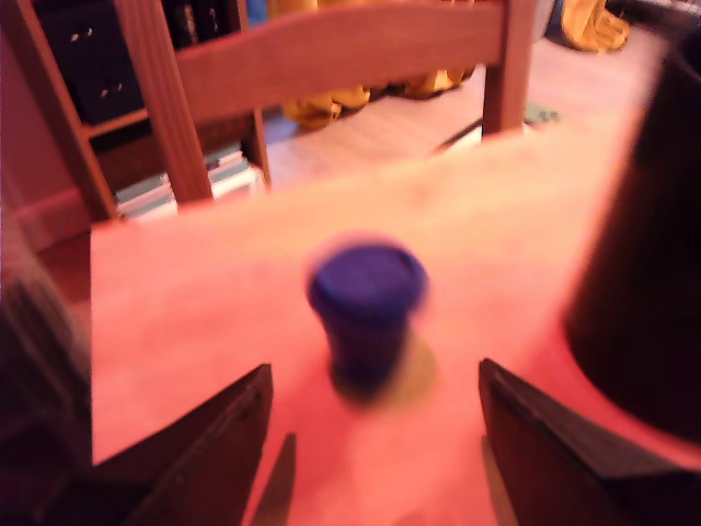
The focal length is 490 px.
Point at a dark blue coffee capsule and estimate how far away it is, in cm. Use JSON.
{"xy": [366, 309], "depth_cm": 13.4}
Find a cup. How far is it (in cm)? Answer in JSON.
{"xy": [647, 275], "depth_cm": 13.2}
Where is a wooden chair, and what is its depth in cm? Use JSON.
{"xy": [319, 55], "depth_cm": 38.3}
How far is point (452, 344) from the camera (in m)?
0.18
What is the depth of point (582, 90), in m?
1.95
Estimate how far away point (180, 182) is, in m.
0.38
